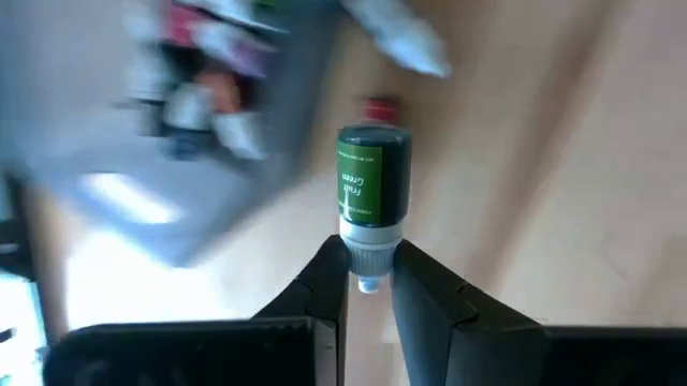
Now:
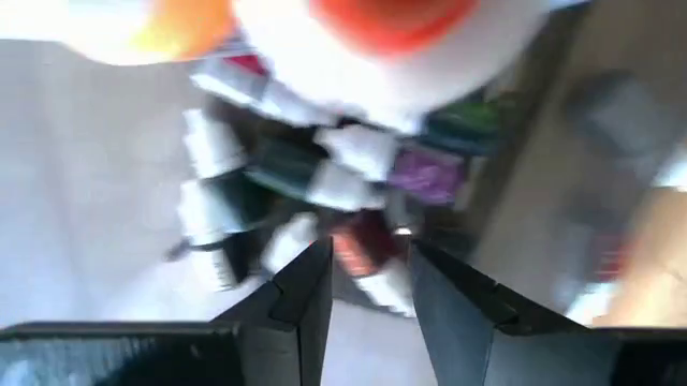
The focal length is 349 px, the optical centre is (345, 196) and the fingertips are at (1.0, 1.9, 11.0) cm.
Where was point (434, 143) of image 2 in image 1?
[257, 37]
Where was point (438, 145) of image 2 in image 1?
[259, 39]
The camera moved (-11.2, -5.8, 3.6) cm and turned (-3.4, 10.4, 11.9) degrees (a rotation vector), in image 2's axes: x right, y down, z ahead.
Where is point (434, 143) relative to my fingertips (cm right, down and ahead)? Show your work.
Same point in image 1: (257, 37)
Lens distortion: small
Without the rotation = (257, 37) rotated by (3.4, -10.4, -11.9) degrees = (145, 29)
Shift in x = 145 - 434 = -289 px
Pixels from centre = 145 - 345 = -200 px
Depth = (focal length * move right - pixels from centre * move ahead) / shift = (349 * (-11.2) - (-200) * 3.6) / (-289) = (-3908.8 - (-720)) / (-289) = -3188.8 / (-289) = 11.0 cm
Right of the camera = (x - centre x) * depth / focal length = (434 - 345) * 11.0 / 349 = 2.8 cm
Down from the camera = (y - centre y) * depth / focal length = (143 - 196) * 11.0 / 349 = -1.7 cm
Offset = (right, down, depth) - fingertips = (2.8, -1.7, 11.0) - (1.0, 1.9, 11.0) = (1.8, -3.6, 0.0) cm
Between the fingers? no
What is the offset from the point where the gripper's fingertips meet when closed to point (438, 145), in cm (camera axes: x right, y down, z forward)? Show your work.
Same point in image 1: (259, 39)
Lens distortion: small
Without the rotation = (259, 39) rotated by (3.4, -10.4, -11.9) degrees = (147, 31)
Shift in x = 147 - 438 = -291 px
Pixels from centre = 147 - 345 = -198 px
Depth = (focal length * move right - pixels from centre * move ahead) / shift = (349 * (-11.2) - (-198) * 3.6) / (-291) = (-3908.8 - (-712.8)) / (-291) = -3196 / (-291) = 11.0 cm
Right of the camera = (x - centre x) * depth / focal length = (438 - 345) * 11.0 / 349 = 2.9 cm
Down from the camera = (y - centre y) * depth / focal length = (145 - 196) * 11.0 / 349 = -1.6 cm
Offset = (right, down, depth) - fingertips = (2.9, -1.6, 11.0) - (1.0, 1.9, 11.0) = (1.9, -3.5, 0.0) cm
Between the fingers? no
